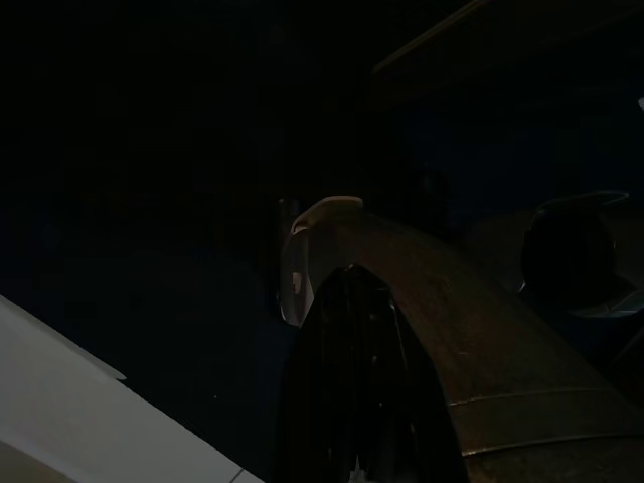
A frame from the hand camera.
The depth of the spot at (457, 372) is 10.5 centimeters.
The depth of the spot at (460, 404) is 9.5 centimeters.
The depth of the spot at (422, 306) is 12.9 centimeters.
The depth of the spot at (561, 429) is 9.7 centimeters.
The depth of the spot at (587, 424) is 10.0 centimeters.
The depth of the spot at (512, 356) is 11.3 centimeters.
